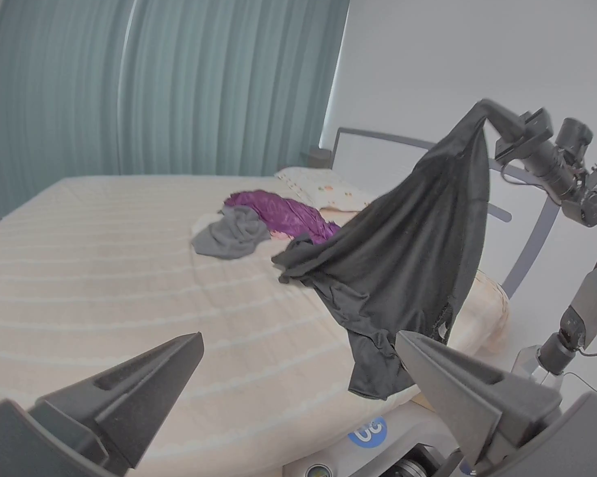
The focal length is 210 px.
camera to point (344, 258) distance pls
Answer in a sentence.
The camera is 44.3 centimeters from point (344, 258).
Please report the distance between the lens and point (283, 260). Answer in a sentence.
It's 54.8 centimeters away.
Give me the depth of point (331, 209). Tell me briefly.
Looks like 104.1 centimeters.
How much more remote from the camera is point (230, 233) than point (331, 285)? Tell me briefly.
Roughly 7.9 centimeters.
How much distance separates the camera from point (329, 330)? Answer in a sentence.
The camera is 40.6 centimeters from point (329, 330).
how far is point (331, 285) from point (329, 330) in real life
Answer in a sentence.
I'd say 11.4 centimeters.
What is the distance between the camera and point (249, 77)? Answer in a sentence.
Point (249, 77) sits about 133.8 centimeters away.
